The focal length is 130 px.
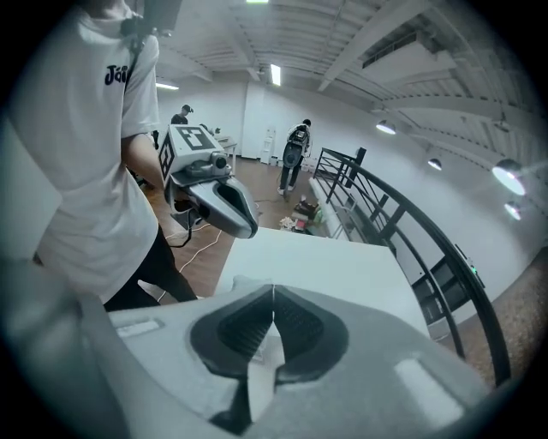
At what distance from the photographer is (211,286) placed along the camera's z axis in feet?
3.310

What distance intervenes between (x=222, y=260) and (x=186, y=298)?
0.560 meters

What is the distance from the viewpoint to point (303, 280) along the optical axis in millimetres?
397

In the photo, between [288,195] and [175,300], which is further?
[288,195]

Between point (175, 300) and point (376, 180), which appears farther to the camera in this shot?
point (376, 180)

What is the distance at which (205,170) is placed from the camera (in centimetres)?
16.6

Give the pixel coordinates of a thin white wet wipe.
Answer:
(259, 364)

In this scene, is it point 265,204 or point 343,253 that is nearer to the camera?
point 343,253

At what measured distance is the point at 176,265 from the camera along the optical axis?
1.059 m

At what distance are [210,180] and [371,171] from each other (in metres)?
5.752

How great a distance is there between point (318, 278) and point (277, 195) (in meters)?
2.251

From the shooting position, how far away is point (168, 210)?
1609mm

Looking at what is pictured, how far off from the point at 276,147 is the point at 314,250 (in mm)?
4375

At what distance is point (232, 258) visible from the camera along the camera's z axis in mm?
416

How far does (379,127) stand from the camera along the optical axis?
2310 mm

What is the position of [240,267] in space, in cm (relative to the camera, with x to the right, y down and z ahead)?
(-11.6, 14.9, 39.4)

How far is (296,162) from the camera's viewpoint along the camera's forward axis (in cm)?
220.3

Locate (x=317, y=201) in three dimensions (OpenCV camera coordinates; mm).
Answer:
(651, -310, 1991)
